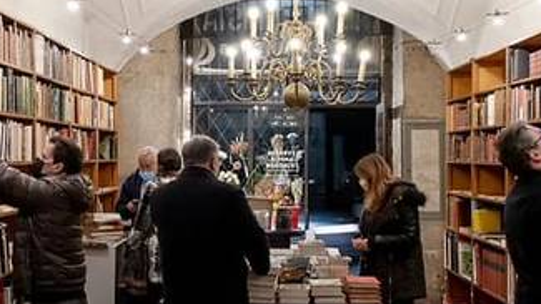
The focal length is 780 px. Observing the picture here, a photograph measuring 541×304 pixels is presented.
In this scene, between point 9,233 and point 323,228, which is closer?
point 9,233

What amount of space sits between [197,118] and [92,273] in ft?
14.3

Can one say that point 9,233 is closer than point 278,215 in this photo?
Yes

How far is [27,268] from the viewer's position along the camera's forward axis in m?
3.64

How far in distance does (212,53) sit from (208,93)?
0.51 m

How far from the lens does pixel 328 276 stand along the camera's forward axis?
4.55 m

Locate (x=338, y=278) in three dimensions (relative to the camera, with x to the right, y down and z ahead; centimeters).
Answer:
(38, 71, 447)

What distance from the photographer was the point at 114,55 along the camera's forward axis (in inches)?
327

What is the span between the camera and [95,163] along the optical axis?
25.9 feet

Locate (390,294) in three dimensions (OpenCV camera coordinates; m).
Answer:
(0.72, 0.86, 4.79)

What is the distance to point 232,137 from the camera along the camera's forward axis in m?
10.00

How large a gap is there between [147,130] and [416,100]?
325cm

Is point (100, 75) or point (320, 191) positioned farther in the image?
point (320, 191)

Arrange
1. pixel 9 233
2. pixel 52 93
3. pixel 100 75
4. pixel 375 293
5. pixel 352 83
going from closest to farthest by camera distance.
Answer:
pixel 375 293, pixel 9 233, pixel 52 93, pixel 100 75, pixel 352 83

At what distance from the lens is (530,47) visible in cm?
650

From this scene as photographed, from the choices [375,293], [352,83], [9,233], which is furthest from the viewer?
[352,83]

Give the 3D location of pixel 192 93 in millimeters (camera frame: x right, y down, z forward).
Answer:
(-997, -741, 9804)

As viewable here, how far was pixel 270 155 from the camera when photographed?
10018 millimetres

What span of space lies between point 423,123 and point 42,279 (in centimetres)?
639

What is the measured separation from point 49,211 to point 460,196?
5.28 metres

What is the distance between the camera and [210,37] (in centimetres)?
983

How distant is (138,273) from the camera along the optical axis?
580 centimetres

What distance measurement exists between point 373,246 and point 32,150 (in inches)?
102
